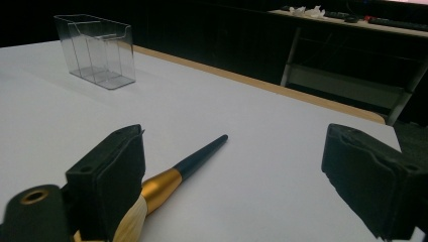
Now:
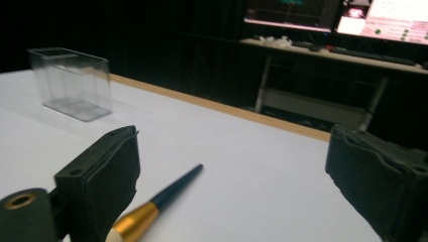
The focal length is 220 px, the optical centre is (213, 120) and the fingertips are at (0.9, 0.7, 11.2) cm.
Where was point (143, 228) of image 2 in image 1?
[166, 194]
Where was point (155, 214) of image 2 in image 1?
[179, 181]
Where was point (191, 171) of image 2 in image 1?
[215, 141]
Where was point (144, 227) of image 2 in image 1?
[167, 193]
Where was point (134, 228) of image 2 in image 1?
[157, 193]
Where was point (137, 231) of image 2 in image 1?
[160, 196]
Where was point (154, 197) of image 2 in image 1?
[179, 164]
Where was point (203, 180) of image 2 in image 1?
[227, 151]
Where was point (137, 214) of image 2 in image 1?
[161, 179]
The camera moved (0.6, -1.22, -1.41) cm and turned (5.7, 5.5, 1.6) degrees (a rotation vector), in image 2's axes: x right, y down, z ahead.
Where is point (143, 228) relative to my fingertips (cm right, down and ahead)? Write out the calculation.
Match in image 1: (166, 194)
Lens distortion: small
Without the rotation = (166, 194) rotated by (-5.7, -5.5, -1.6) degrees = (144, 223)
Shift in y = 223 - 228 = -5 px, too small to triangulate
Depth ≈ 19.8 cm
Right of the camera = (x - centre x) * depth / focal length = (143 - 213) * 19.8 / 220 = -6.3 cm
Down from the camera = (y - centre y) * depth / focal length = (228 - 120) * 19.8 / 220 = 9.7 cm
Offset = (right, down, depth) - fingertips = (-6.3, 9.7, 19.8) - (0.9, 0.7, 11.2) = (-7.2, 9.0, 8.6) cm
Would closing now pinch that exact spot? no
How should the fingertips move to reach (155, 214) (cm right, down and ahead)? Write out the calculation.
Match in image 1: (179, 181)
Lens distortion: small
Without the rotation = (179, 181) rotated by (-5.7, -5.5, -1.6) degrees = (158, 208)
Shift in y = 208 - 214 = -6 px, too small to triangulate
Depth ≈ 21.3 cm
Right of the camera = (x - centre x) * depth / focal length = (155 - 213) * 21.3 / 220 = -5.6 cm
Down from the camera = (y - centre y) * depth / focal length = (214 - 120) * 21.3 / 220 = 9.1 cm
Offset = (right, down, depth) - fingertips = (-5.6, 9.1, 21.3) - (0.9, 0.7, 11.2) = (-6.5, 8.4, 10.1) cm
Would closing now pinch that exact spot? no
